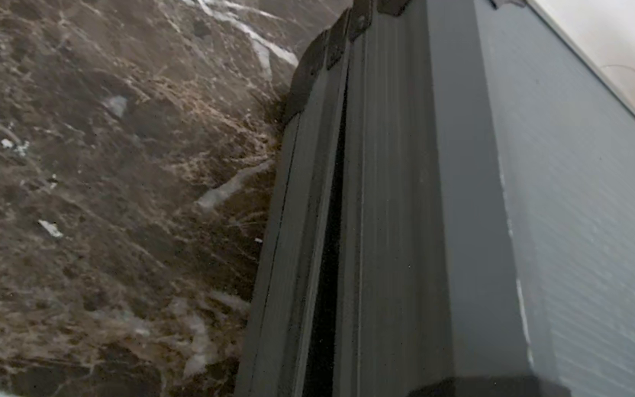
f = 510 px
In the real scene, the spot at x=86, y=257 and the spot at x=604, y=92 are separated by 217 millimeters, point to point.
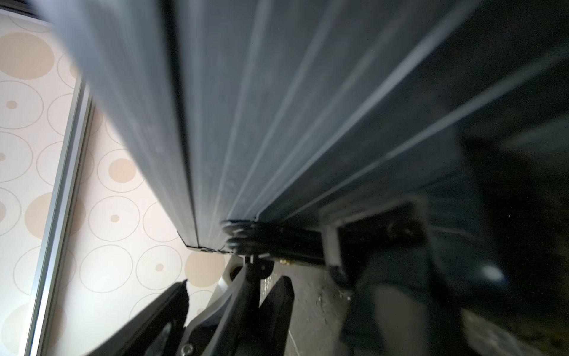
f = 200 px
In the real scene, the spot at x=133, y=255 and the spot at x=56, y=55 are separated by 494 millimeters, point to point.
